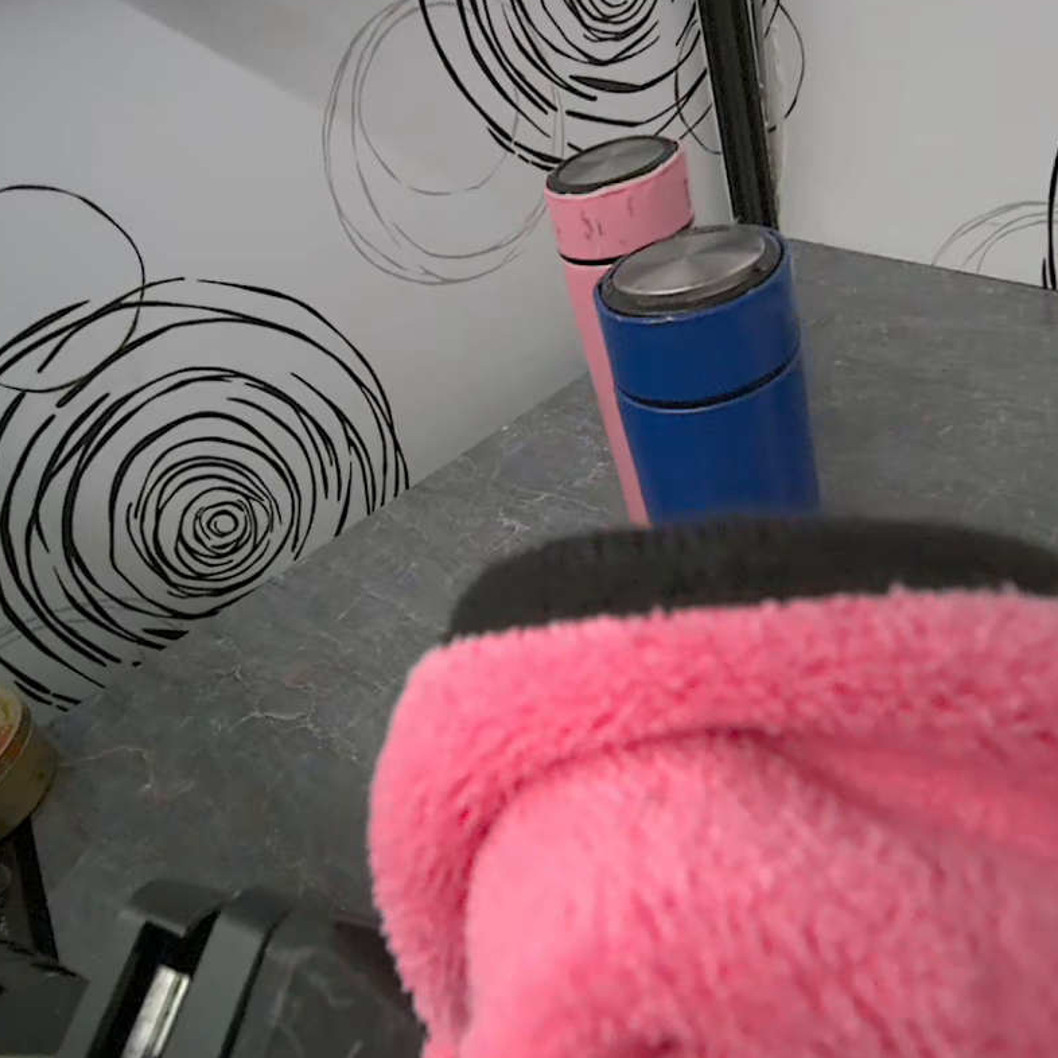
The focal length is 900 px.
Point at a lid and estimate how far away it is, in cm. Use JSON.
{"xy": [703, 267], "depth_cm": 28.1}
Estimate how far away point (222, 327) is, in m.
0.624
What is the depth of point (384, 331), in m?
0.694
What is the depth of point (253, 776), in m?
0.488
